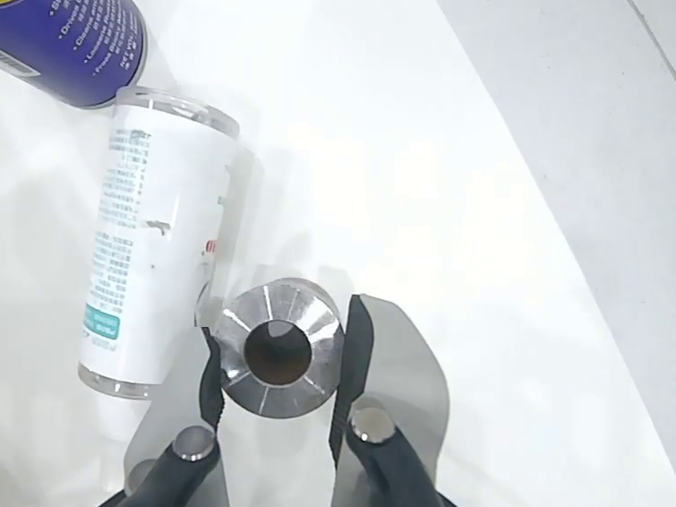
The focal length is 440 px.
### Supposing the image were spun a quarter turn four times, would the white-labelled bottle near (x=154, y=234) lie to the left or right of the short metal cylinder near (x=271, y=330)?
left

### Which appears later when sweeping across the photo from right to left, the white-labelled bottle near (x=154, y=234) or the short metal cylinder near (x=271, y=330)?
the white-labelled bottle

